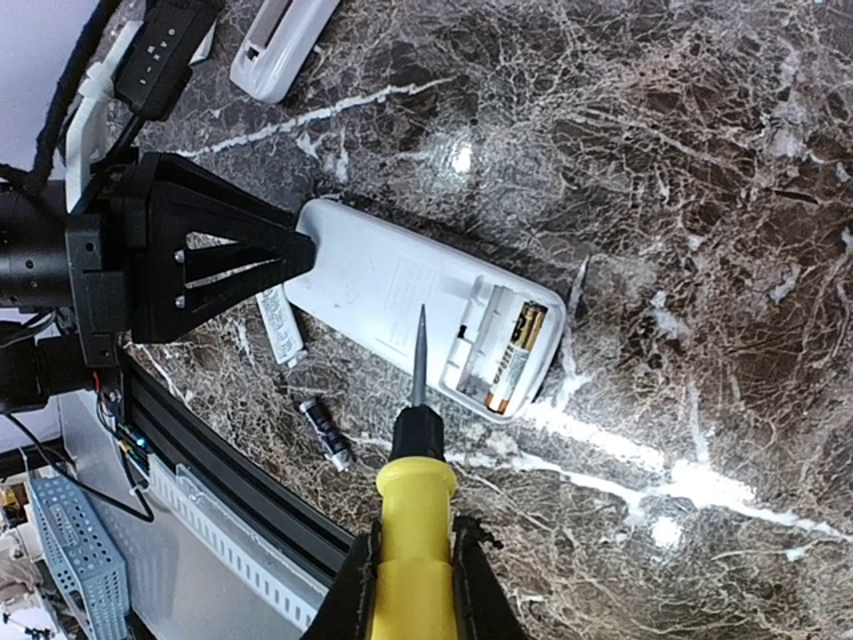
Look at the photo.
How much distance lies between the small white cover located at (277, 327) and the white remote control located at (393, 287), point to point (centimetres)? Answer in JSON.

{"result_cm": 8.8}

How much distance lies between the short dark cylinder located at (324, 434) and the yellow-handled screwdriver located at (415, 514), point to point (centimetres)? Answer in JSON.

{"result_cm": 15.5}

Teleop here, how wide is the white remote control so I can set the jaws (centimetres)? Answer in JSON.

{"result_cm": 5.4}

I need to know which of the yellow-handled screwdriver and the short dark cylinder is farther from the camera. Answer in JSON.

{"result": "short dark cylinder"}

